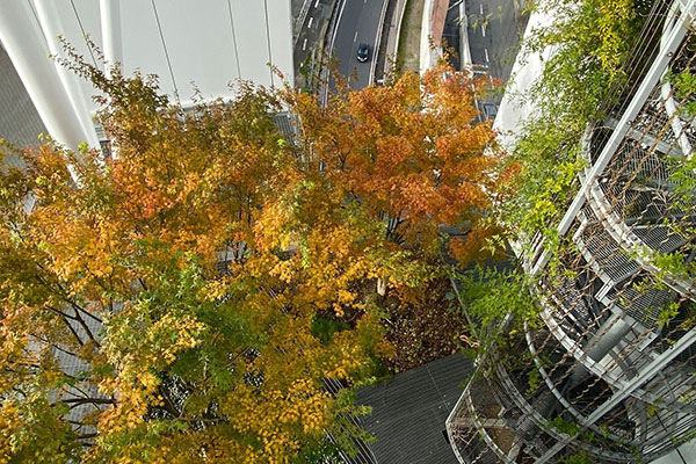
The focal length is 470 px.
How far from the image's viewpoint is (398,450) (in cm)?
1460

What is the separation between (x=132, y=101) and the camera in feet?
43.9

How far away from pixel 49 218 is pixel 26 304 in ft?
6.43

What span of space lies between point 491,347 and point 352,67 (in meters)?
27.9

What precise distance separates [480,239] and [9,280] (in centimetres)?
1300

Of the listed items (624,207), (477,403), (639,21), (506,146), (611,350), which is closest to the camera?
(624,207)

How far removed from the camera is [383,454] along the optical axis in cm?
1446

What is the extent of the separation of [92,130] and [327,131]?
40.2ft

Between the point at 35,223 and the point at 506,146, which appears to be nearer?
the point at 35,223

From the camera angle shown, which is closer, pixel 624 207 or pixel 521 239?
pixel 624 207

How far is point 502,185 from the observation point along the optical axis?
1419 cm

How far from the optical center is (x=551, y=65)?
13594 mm

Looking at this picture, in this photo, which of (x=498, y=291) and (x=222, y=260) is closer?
(x=498, y=291)

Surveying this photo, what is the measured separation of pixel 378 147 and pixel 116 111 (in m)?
7.71

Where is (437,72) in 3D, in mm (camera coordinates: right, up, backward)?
(3102, 5503, -16109)

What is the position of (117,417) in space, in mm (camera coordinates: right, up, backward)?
(-4126, -3316, -8367)

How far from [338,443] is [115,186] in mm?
8659

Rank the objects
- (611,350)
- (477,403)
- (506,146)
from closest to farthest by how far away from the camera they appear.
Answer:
(611,350) → (477,403) → (506,146)

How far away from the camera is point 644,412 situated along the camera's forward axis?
1057 cm

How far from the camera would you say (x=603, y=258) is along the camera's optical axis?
9273 millimetres

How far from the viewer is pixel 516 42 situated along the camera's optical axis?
21875 millimetres

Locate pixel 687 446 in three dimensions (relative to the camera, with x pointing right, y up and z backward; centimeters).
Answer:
(800, -505, -1101)

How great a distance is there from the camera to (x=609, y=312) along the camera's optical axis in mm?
10445
